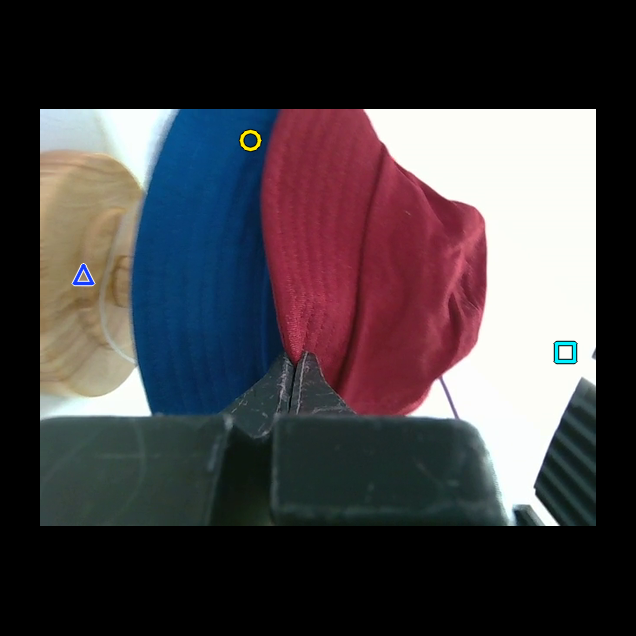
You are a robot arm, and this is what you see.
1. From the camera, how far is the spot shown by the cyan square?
About 0.879 m
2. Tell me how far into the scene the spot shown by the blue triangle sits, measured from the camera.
About 0.180 m
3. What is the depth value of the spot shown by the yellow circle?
About 0.138 m
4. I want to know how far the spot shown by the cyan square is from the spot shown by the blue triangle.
About 1.054 m
